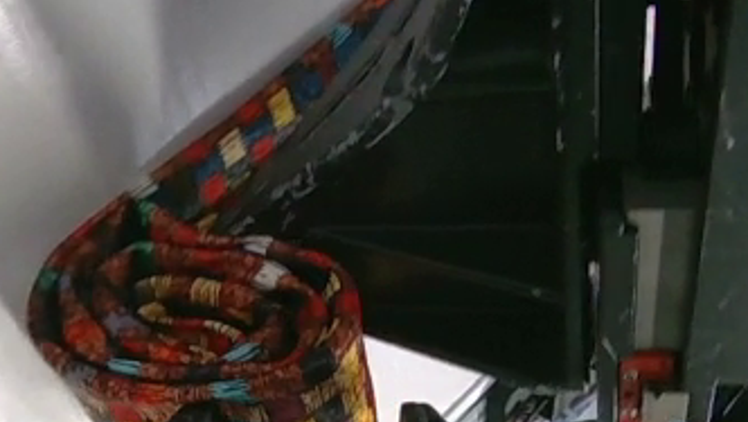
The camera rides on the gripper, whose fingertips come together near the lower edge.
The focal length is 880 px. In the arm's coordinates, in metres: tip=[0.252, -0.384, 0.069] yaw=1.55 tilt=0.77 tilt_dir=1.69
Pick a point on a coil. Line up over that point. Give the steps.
Coil: pixel (226, 362)
Going straight down, the gripper lands at: (296, 407)
Gap right in the image ≈ -0.007 m
Gap up in the image ≈ 0.012 m
Image right, in the arm's axes = (cos(yaw), sin(yaw)) = (cos(1.55), sin(1.55)) = (0.021, 1.000)
Image up, in the arm's axes = (-sin(yaw), cos(yaw)) = (-1.000, 0.021)
Move = gap right · image right + gap up · image up = -0.007 · (0.021, 1.000) + 0.012 · (-1.000, 0.021) = (-0.012, -0.007) m
New position = tip + move = (0.252, -0.384) + (-0.012, -0.007) = (0.240, -0.391) m
Length of the move = √((-0.012)² + (-0.007)²) = 0.014 m
Lined up already (within 0.02 m)? 0.014 < 0.02, so yes
